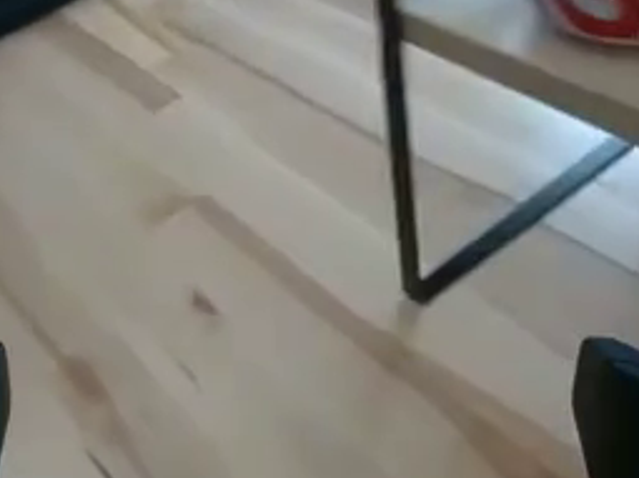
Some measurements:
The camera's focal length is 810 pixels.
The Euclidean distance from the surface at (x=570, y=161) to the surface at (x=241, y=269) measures 174 mm.
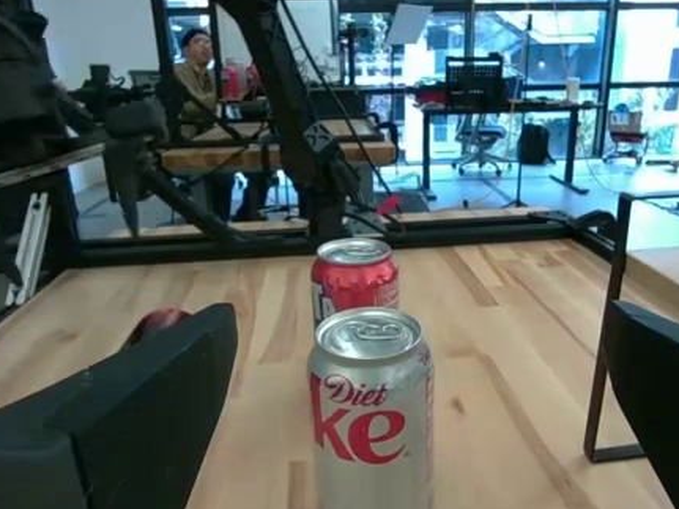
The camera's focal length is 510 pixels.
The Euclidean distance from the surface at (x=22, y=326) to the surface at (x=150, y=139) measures 286 mm.
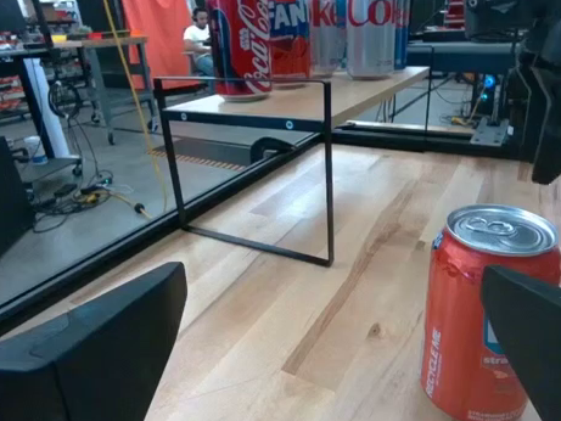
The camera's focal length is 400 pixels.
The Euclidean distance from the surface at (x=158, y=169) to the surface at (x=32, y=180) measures 898 mm.
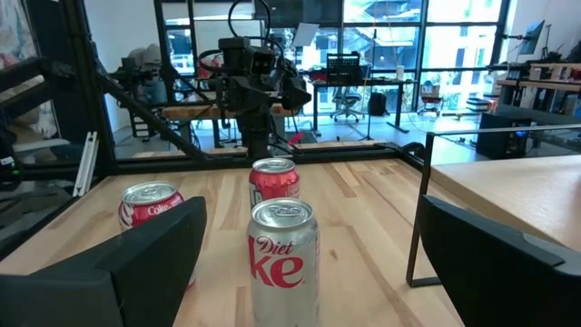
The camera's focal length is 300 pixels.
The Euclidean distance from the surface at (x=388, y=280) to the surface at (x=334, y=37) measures 3748 mm.
